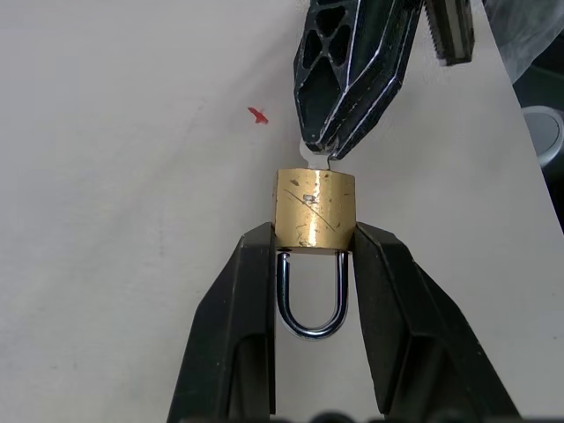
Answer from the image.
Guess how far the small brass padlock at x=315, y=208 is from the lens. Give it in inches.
Seen from the camera, the small brass padlock at x=315, y=208 lies at a depth of 3.8 in.
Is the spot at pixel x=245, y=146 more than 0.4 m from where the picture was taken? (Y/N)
N
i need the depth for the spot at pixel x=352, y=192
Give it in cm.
The camera sees the spot at pixel x=352, y=192 at a depth of 10.4 cm.
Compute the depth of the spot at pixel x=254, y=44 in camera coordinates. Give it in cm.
Relative to the camera, the spot at pixel x=254, y=44 sits at a depth of 22.4 cm.
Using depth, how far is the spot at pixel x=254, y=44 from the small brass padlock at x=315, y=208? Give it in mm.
The straight-line distance between the spot at pixel x=254, y=44 and the small brass padlock at x=315, y=208 is 169 mm.
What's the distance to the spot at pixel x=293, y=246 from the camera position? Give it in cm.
Along the camera's viewing axis, the spot at pixel x=293, y=246 is 9.6 cm out.
